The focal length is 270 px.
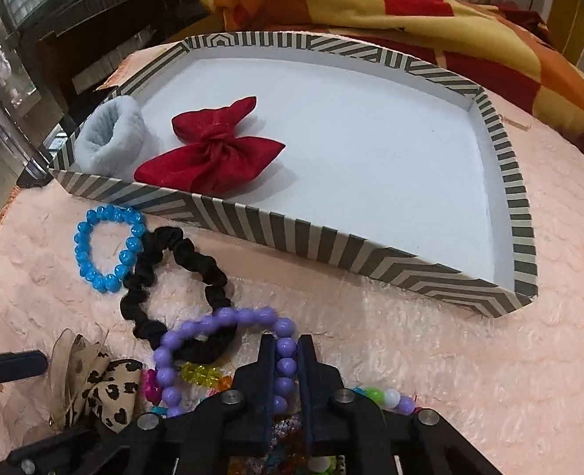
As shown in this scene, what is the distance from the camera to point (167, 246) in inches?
5.00

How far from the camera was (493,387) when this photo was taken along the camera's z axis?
4.05 inches

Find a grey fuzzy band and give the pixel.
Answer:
(106, 138)

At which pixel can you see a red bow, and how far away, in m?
[212, 156], 0.149 m

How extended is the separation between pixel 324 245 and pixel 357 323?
0.137 feet

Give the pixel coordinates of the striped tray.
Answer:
[515, 209]

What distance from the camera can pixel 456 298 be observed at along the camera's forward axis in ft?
0.384

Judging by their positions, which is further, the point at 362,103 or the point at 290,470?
the point at 362,103

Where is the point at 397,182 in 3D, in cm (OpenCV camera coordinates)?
(6.8, -3.7, 16.5)

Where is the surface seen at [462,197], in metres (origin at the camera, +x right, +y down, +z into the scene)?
(0.118, -0.032, 0.161)

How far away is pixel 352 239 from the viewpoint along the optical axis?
0.105 meters

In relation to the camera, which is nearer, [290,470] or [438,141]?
[290,470]

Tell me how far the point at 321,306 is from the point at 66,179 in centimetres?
19.5

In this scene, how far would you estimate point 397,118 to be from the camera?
0.201 meters

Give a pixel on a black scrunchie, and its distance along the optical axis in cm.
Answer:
[172,270], 13.6 cm

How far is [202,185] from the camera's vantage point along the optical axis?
0.429ft

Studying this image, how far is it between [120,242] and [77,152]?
0.070 meters

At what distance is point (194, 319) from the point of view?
0.124m

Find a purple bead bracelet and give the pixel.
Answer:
[229, 319]

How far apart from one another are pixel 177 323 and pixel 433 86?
0.300 metres

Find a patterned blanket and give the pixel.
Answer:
[410,15]

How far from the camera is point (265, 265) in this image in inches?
5.42
